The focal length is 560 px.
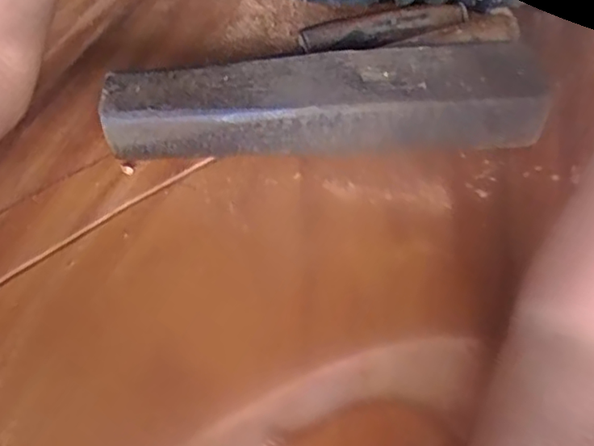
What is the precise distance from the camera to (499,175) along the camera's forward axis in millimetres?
337

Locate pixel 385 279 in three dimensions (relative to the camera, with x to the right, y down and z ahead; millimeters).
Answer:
(47, 30, 297)

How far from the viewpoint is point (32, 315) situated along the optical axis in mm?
282

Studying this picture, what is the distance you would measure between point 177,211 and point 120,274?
0.050 meters

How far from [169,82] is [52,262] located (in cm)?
12.3

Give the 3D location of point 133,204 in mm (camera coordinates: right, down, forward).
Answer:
(-97, -11, 332)

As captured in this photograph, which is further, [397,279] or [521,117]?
[521,117]

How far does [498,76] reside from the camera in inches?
13.12

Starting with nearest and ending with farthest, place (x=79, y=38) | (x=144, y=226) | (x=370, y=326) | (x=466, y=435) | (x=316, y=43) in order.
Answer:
(x=466, y=435) < (x=370, y=326) < (x=144, y=226) < (x=316, y=43) < (x=79, y=38)

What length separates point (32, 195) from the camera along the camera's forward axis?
0.334 m

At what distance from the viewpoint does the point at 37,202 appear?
0.333 metres

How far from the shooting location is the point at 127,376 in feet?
0.862

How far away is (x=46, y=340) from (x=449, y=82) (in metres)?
0.261

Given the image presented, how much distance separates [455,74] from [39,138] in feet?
0.877

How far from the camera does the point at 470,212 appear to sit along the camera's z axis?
321 millimetres

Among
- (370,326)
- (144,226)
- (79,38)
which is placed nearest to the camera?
(370,326)

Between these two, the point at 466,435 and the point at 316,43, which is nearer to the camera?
the point at 466,435

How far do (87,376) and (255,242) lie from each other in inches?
4.19

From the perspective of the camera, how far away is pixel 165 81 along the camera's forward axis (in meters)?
0.335

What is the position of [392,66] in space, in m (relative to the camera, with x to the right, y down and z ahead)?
(0.058, -0.095, 0.341)

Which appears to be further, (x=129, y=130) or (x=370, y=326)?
(x=129, y=130)

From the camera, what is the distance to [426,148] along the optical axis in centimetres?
34.3

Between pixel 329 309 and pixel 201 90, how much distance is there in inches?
5.86
